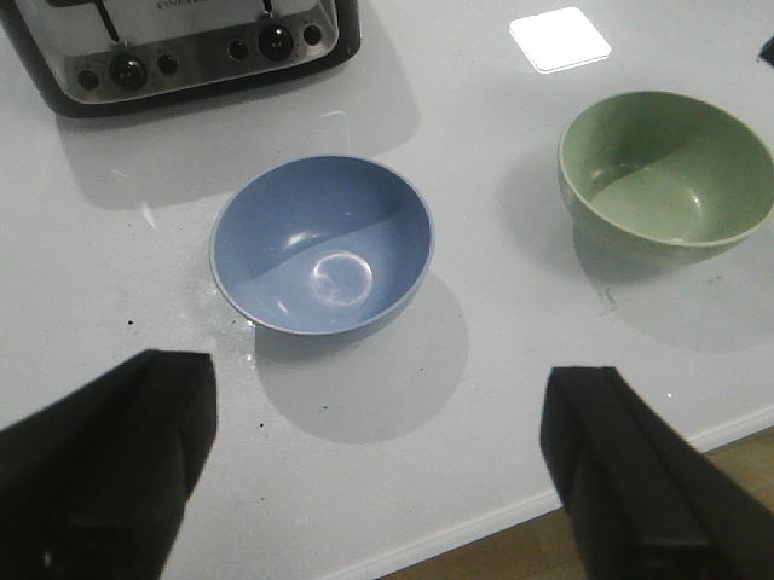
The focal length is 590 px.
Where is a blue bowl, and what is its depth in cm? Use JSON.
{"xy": [323, 245], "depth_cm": 41.3}
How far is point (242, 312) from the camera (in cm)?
33.0
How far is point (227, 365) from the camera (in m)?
0.372
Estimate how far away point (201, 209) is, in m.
0.444
